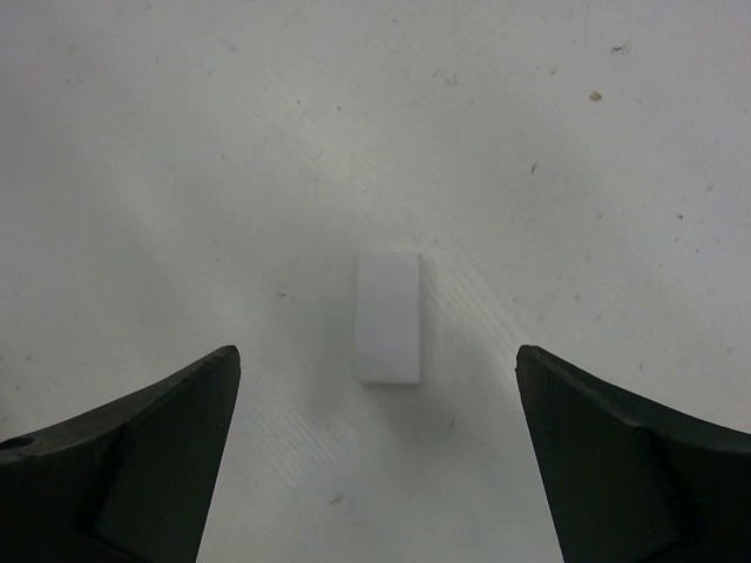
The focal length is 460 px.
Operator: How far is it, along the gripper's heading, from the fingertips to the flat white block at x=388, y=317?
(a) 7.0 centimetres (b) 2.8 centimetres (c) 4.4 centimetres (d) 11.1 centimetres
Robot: (c) 4.4 centimetres
